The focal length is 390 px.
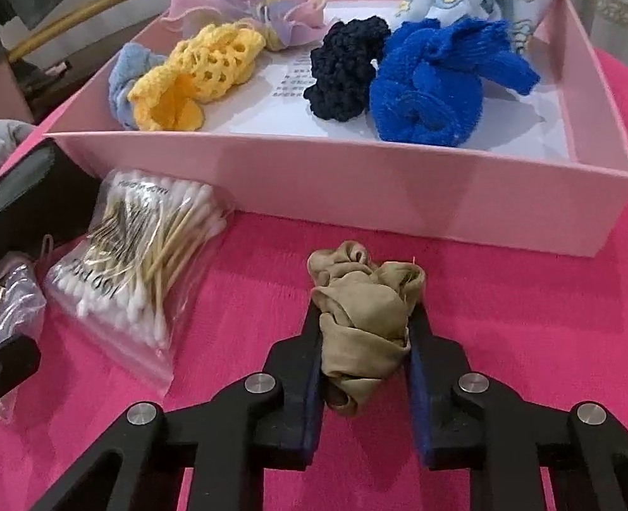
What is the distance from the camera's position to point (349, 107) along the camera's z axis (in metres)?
0.17

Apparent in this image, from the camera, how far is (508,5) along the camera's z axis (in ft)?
0.51

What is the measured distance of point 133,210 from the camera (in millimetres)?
148

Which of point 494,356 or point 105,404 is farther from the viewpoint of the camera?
point 105,404

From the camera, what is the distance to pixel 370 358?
3.66 inches

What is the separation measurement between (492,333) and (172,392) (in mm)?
115

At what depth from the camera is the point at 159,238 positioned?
14.3cm

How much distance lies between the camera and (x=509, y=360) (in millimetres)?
112

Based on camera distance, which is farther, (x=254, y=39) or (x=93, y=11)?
(x=93, y=11)

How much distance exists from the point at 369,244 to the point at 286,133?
0.267ft

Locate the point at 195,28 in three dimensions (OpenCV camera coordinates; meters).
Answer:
(-0.085, -0.149, 0.224)

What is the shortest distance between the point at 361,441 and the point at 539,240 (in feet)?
0.30

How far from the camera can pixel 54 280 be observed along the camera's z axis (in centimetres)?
14.3

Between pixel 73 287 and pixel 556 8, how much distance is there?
293 mm

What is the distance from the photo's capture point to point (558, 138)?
151 millimetres

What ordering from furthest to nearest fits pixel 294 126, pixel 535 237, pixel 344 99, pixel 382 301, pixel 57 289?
pixel 294 126 → pixel 344 99 → pixel 57 289 → pixel 535 237 → pixel 382 301

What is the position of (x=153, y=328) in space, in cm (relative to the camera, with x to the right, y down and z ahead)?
(-5.9, 2.8, 13.4)

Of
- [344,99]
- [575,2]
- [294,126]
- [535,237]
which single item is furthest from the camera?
[575,2]

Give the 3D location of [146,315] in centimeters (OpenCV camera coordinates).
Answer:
(-6.2, 2.3, 13.4)

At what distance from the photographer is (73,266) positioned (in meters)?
0.14

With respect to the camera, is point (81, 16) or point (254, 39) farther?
point (81, 16)

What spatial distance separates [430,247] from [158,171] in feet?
0.39
